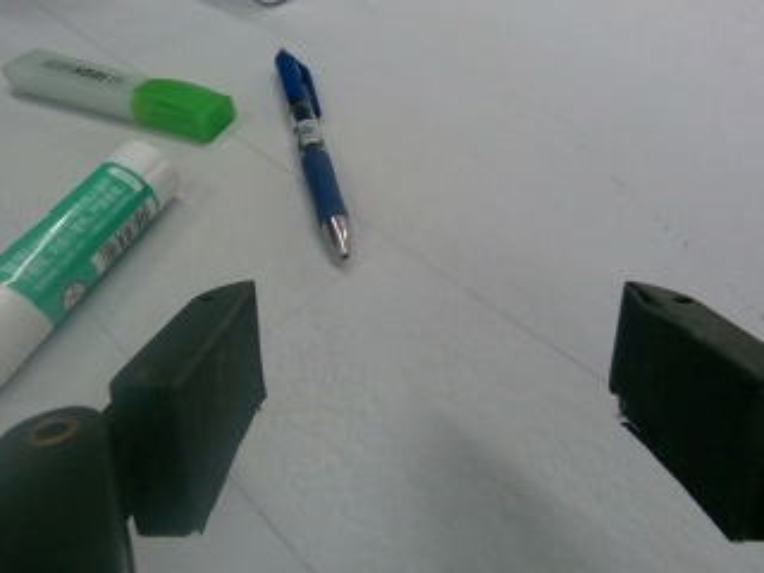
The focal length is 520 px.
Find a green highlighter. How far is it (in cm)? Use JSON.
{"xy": [170, 106], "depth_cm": 22.5}
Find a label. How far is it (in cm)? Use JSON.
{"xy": [58, 256], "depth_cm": 15.8}
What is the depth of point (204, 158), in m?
0.223
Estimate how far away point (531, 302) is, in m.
0.173
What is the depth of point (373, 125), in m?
0.237
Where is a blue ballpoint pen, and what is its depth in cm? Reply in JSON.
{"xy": [297, 82], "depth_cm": 24.6}
